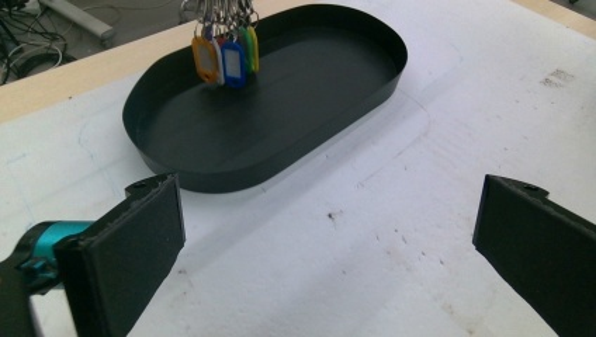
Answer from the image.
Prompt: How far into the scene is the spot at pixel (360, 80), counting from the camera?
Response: approximately 33.4 cm

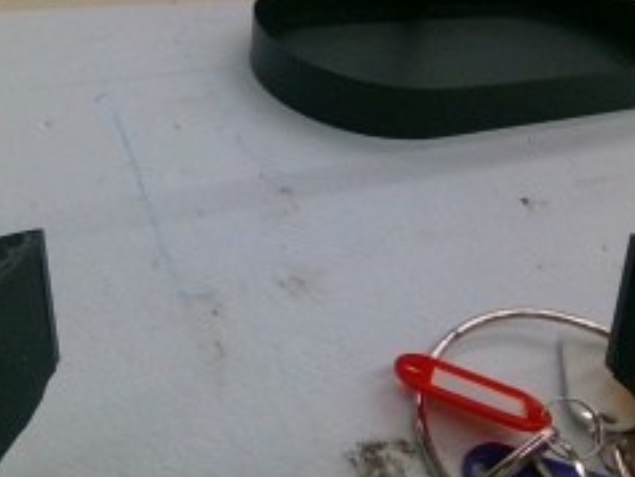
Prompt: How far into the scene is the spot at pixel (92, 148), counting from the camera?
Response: approximately 26.1 cm

